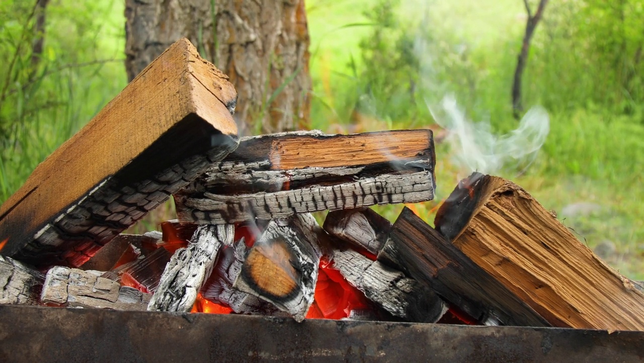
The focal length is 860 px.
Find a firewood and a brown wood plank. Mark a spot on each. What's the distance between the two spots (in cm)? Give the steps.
Firewood: pixel (312, 176), depth ≈ 91.6 cm
Brown wood plank: pixel (453, 275), depth ≈ 89.5 cm
Offset across the image ≈ 17.9 cm
Depth offset = 91.6 - 89.5 = 2.1 cm
Total distance = √(offset across the image² + depth offset²) = √(17.9² + 2.1²) = 18.0 cm
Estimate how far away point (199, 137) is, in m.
0.831
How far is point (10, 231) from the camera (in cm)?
96.2
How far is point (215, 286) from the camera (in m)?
0.936
